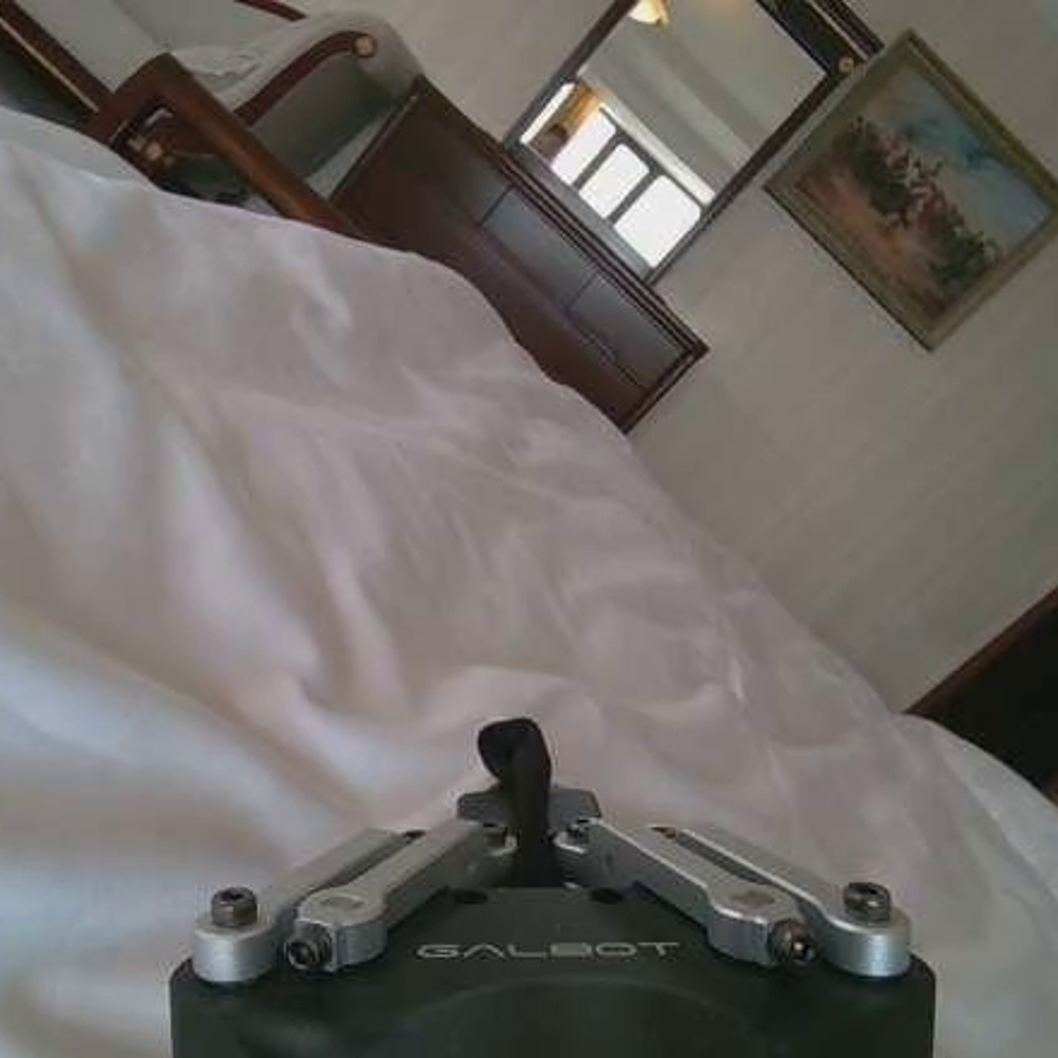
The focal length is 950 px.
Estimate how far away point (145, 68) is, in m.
1.389
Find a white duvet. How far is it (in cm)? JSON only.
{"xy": [140, 527], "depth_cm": 23.2}
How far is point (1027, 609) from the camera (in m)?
3.444
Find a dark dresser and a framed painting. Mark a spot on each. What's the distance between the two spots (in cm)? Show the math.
Dark dresser: pixel (434, 191), depth ≈ 282.4 cm
Framed painting: pixel (910, 181), depth ≈ 307.8 cm
Difference across the image ≈ 155.2 cm
Depth difference = 307.8 - 282.4 = 25.4 cm
Straight-line distance = √(difference across the image² + depth difference²) = √(155.2² + 25.4²) = 157.3 cm
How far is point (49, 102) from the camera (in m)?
2.961
